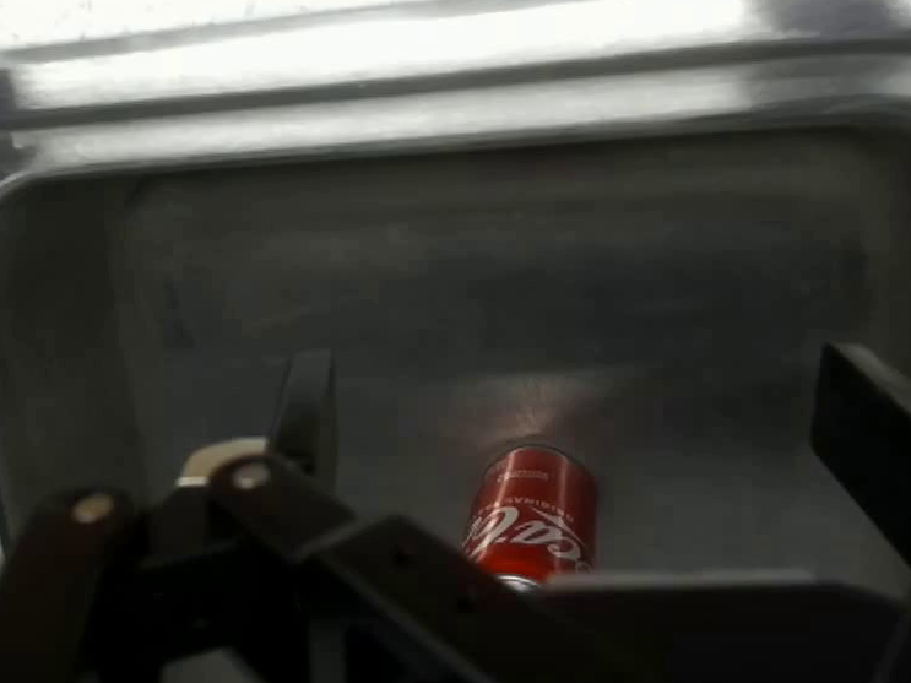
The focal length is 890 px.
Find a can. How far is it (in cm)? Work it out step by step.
Pixel: (533, 511)
Edges: (476, 498), (594, 531)
Apparent size = sqrt((594 - 476)^2 + (531 - 498)^2) = 123 px
Physical size ≈ 5.2 cm
Depth = focal length * physical size / apparent size = 890 * 5.2 / 123 = 37.6 cm
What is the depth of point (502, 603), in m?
0.083
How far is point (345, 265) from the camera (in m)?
0.419
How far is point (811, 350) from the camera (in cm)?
38.2
